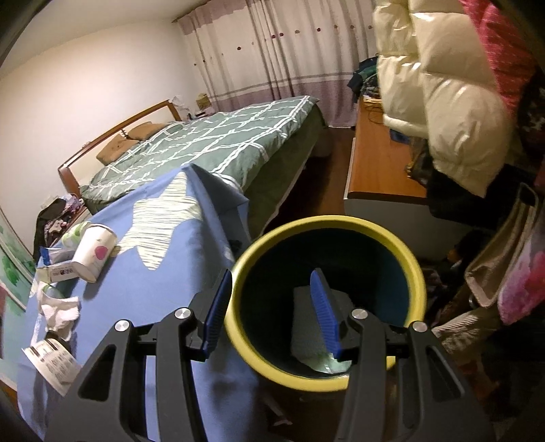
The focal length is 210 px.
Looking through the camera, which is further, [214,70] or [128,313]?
[214,70]

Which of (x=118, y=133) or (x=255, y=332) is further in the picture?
(x=118, y=133)

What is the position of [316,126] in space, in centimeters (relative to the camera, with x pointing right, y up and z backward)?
(42.0, 87.6, -173.6)

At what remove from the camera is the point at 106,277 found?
0.246 metres

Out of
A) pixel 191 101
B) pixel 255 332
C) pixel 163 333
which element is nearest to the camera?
pixel 163 333

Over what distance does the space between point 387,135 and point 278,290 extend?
84.6cm

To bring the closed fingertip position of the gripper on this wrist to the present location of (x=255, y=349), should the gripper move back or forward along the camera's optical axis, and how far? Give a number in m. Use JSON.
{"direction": "forward", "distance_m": 0.063}

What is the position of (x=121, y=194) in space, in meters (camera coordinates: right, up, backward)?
(-0.956, 0.177, -1.086)

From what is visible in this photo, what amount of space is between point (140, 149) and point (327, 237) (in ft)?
7.484

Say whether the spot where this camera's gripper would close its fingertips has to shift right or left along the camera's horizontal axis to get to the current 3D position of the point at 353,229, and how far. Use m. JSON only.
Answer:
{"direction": "right", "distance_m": 0.117}

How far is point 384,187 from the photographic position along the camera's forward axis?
0.516 metres

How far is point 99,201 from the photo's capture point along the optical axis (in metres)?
1.305

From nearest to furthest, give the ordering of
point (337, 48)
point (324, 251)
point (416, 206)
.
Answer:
point (324, 251) → point (416, 206) → point (337, 48)

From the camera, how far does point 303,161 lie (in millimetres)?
1472

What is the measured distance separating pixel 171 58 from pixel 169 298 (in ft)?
12.316

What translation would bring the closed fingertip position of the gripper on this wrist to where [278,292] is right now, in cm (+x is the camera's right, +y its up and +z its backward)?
(1.3, -8.0, -20.4)

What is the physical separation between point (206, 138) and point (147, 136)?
4.162 ft

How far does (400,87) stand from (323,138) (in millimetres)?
1978

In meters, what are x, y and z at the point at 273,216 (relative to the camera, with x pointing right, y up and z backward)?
(0.018, 0.034, -1.107)

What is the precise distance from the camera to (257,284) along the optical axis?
0.289 meters

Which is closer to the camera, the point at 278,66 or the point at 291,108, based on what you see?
the point at 291,108

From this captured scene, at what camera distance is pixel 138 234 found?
305 millimetres

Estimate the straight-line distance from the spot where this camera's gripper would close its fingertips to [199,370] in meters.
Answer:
0.103

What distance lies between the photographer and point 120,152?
1.800 metres

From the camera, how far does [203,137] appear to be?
1.463 m

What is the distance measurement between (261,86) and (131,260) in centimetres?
307.1

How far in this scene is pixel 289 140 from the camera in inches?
49.73
